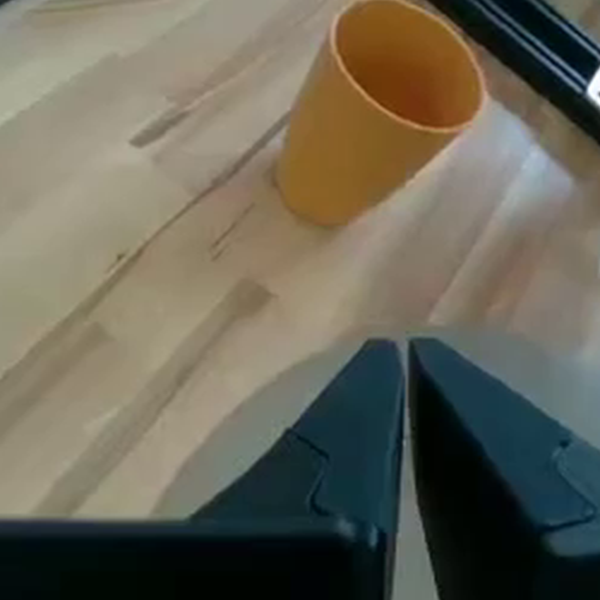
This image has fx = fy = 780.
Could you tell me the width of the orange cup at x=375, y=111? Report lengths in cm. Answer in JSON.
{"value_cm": 6.9}
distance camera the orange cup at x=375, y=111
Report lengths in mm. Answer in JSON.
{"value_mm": 327}
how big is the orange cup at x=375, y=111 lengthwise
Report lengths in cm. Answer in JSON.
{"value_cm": 11.8}
